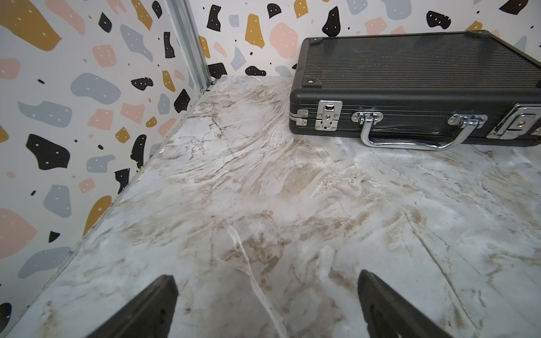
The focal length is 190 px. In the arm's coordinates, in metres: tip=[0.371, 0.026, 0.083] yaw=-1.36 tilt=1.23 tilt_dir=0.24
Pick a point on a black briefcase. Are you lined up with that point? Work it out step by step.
Black briefcase: at (432, 90)
Going straight down, the gripper lands at: (275, 313)
Gap right in the image ≈ 0.185 m
Gap up in the image ≈ 0.179 m
Image right, in the arm's axes = (cos(yaw), sin(yaw)) = (cos(-1.36), sin(-1.36)) = (0.209, -0.978)
Image up, in the arm's axes = (-sin(yaw), cos(yaw)) = (0.978, 0.209)
Move = gap right · image right + gap up · image up = 0.185 · (0.209, -0.978) + 0.179 · (0.978, 0.209) = (0.214, -0.144) m
New position = tip + move = (0.371, 0.026) + (0.214, -0.144) = (0.585, -0.118) m
Distance to move = √(0.214² + (-0.144)²) = 0.258 m
Lined up (within 0.02 m)? 0.258 ≥ 0.02, so no
